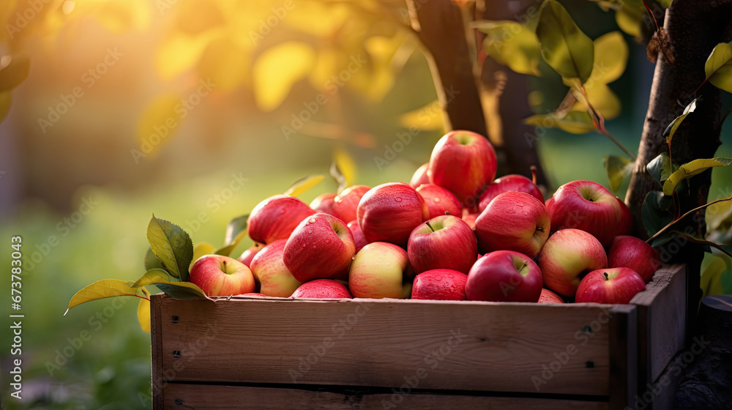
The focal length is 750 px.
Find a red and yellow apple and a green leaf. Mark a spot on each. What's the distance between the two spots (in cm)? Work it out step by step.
Red and yellow apple: at (318, 248), depth: about 79.5 cm
Green leaf: at (102, 291), depth: about 78.0 cm
Difference in the image plane: about 22.9 cm
Depth difference = 79.5 - 78.0 = 1.5 cm
Straight-line distance = sqrt(difference in the image plane^2 + depth difference^2) = sqrt(22.9^2 + 1.5^2) = 22.9 cm
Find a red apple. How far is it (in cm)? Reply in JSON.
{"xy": [504, 278], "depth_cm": 70.2}
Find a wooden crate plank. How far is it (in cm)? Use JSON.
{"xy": [388, 343], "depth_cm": 70.9}
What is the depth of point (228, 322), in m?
0.756
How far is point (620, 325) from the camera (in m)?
0.649
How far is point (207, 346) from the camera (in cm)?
76.1
